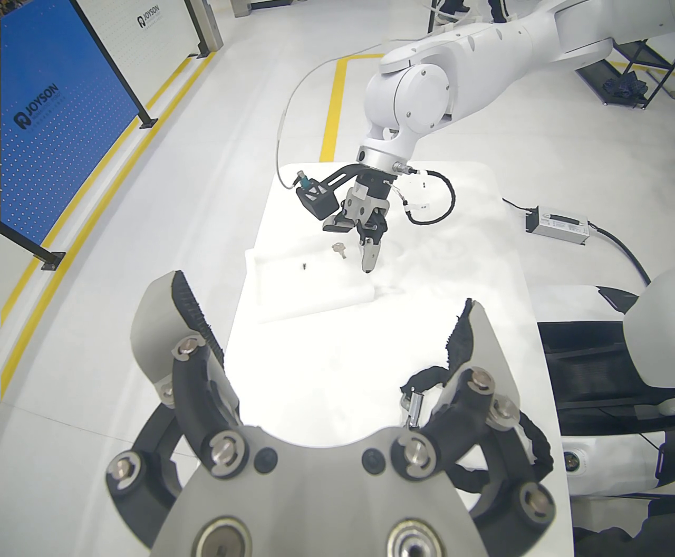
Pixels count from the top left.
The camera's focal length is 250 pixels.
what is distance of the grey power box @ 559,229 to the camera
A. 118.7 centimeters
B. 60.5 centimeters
A.

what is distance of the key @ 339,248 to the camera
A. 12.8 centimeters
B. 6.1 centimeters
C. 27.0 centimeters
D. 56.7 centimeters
D.

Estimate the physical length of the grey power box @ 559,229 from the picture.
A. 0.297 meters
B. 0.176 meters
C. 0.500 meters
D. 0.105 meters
A.

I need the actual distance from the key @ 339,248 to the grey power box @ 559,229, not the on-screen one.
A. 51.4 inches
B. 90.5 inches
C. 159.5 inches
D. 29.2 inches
A.

